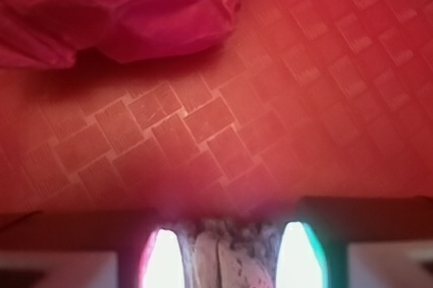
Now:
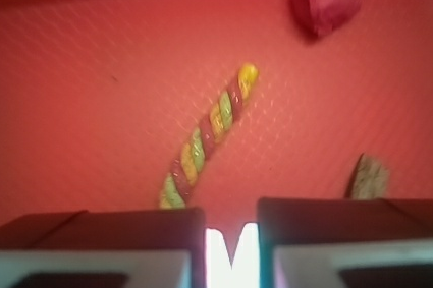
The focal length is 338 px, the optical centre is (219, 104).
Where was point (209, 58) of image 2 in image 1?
out of view
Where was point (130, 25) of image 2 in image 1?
out of view
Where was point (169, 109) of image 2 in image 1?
out of view
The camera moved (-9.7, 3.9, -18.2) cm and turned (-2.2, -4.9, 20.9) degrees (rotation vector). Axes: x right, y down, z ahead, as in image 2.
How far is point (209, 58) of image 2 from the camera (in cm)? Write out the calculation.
In image 1: out of view, so can't triangulate
Estimated depth ~ 23.4 cm
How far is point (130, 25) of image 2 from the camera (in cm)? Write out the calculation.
In image 1: out of view, so can't triangulate
Estimated depth ~ 23.3 cm
